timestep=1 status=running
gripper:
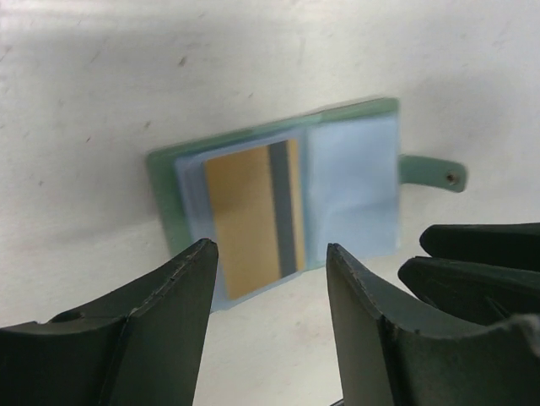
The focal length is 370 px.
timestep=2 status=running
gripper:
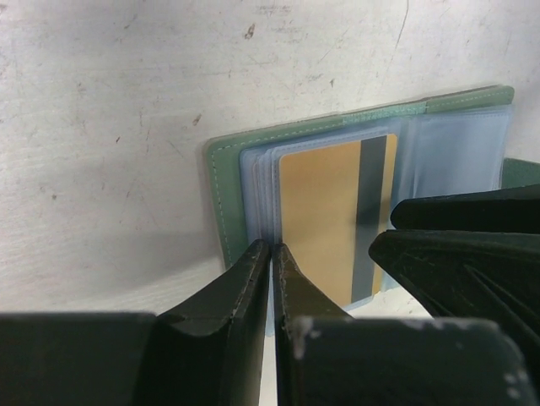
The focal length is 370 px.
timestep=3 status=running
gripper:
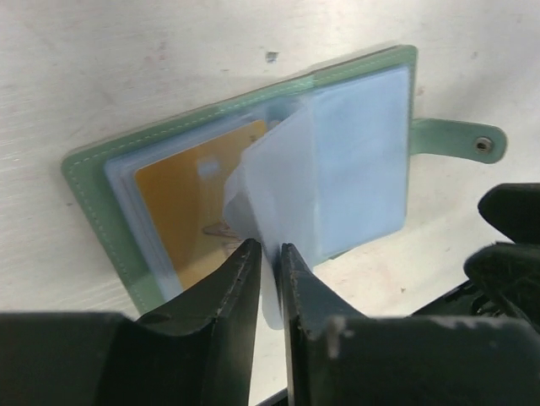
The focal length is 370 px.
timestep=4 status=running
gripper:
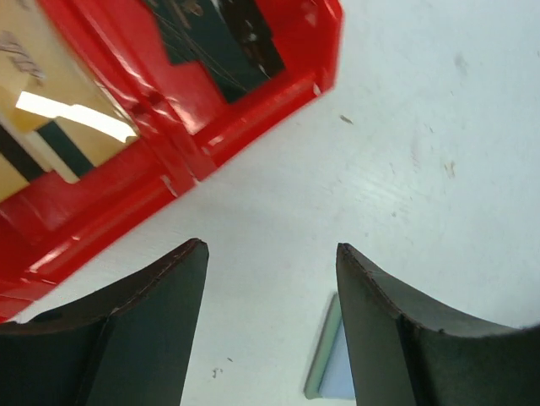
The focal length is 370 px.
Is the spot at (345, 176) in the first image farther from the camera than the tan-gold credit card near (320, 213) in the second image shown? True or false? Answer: true
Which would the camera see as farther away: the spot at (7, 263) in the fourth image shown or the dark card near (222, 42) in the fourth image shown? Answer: the dark card near (222, 42) in the fourth image shown
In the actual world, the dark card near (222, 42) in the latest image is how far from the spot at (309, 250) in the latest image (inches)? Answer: 6.9 inches
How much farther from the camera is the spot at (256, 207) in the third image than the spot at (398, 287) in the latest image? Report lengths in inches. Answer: 1.8 inches
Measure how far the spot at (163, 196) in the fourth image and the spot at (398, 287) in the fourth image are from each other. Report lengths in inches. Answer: 6.8 inches
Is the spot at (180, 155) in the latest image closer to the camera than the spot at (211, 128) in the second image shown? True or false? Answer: false
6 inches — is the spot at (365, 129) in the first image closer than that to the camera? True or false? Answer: false
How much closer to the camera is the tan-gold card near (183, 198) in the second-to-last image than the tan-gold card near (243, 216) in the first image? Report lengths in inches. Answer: 2.3 inches
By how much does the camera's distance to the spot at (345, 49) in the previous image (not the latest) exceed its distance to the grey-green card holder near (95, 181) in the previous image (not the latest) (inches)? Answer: 1.1 inches
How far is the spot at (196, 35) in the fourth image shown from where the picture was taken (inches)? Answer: 9.8 inches
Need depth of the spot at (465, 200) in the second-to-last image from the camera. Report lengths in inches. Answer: 10.5 inches
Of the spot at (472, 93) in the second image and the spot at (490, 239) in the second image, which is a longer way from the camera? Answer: the spot at (472, 93) in the second image
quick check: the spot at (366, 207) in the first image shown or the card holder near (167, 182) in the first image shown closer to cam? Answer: the card holder near (167, 182) in the first image shown
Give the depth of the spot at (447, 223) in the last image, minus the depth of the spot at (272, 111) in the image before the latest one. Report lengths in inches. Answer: 8.2 inches
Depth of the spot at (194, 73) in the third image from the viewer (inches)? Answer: 5.2 inches
